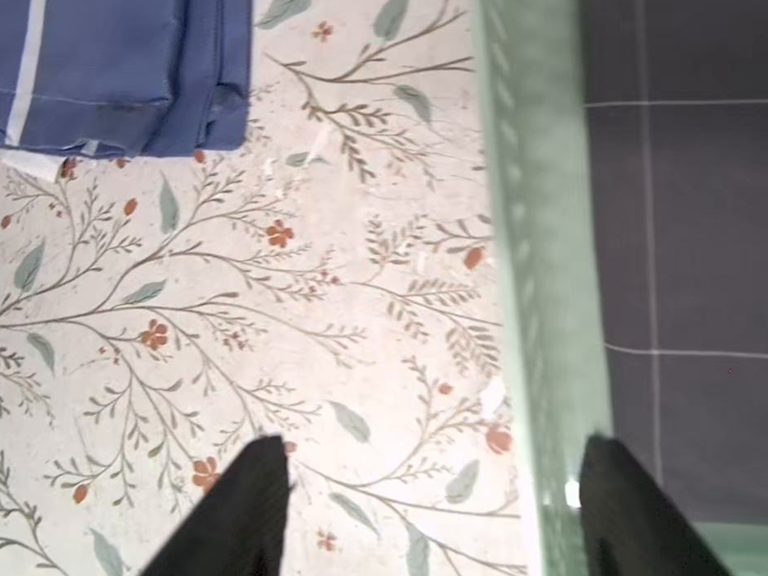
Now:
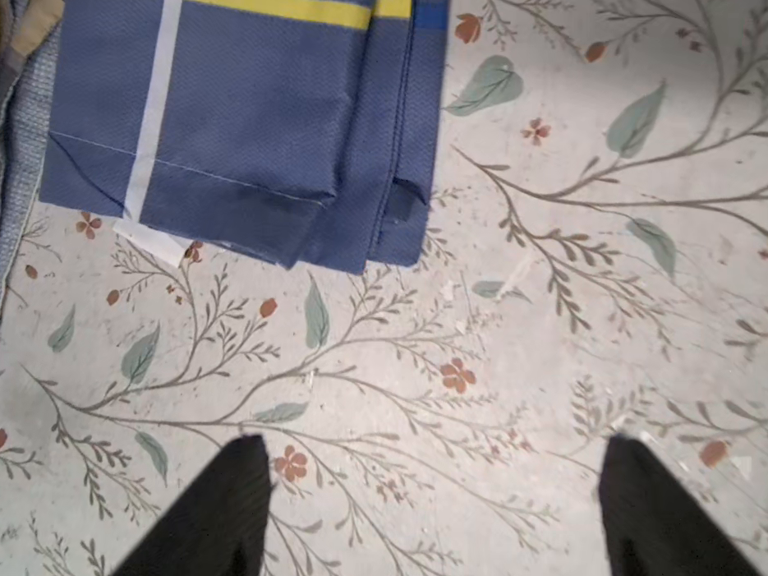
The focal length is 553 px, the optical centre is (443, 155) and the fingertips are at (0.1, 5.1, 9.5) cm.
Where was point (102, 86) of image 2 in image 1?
out of view
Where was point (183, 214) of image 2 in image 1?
[53, 131]
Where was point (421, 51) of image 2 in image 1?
out of view
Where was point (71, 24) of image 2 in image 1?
out of view
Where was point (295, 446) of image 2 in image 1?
[157, 319]
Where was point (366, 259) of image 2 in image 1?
[200, 147]
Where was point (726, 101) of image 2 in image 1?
out of view
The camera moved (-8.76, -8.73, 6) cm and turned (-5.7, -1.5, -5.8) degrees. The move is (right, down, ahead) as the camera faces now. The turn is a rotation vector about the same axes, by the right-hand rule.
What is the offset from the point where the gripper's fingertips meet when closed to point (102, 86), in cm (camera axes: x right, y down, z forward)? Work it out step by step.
Same point in image 1: out of view, so can't triangulate
Estimated depth ≈ 25.3 cm
Right of the camera ≈ -15.6 cm
Down from the camera ≈ -2.9 cm
From the fingertips = (right, down, depth) − fingertips = (-15.6, -2.9, 25.3) − (0.1, 5.1, 9.5) = (-15.7, -8.0, 15.8) cm
Between the fingers? no
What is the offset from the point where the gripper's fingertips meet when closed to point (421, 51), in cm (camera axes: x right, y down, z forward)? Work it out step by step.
Same point in image 1: out of view, so can't triangulate
Estimated depth ≈ 23.3 cm
Right of the camera ≈ -0.9 cm
Down from the camera ≈ -4.1 cm
From the fingertips = (right, down, depth) − fingertips = (-0.9, -4.1, 23.3) − (0.1, 5.1, 9.5) = (-1.0, -9.2, 13.8) cm
Between the fingers? no
